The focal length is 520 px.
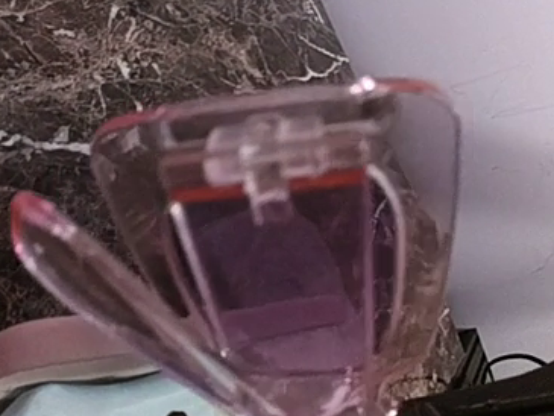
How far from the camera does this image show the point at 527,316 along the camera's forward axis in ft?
2.14

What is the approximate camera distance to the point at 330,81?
570 mm

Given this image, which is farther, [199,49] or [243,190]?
[199,49]

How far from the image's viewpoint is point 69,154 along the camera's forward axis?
0.26m

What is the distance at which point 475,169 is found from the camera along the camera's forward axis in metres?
0.66

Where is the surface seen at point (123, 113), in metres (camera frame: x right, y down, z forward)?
(-0.093, -0.056, 0.302)

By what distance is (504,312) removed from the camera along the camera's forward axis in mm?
669

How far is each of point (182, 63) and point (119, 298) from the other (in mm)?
337

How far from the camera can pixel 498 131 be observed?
633 mm

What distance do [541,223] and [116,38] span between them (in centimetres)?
56.2

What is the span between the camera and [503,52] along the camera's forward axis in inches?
23.98

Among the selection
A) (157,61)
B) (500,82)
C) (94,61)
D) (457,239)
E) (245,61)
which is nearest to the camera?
(94,61)

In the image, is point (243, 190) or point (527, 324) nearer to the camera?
point (243, 190)

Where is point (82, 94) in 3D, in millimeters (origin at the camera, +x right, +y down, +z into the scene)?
(-112, -63, 280)

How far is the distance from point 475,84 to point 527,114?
0.261ft

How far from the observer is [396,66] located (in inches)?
27.06

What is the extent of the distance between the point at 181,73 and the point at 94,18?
0.08 m
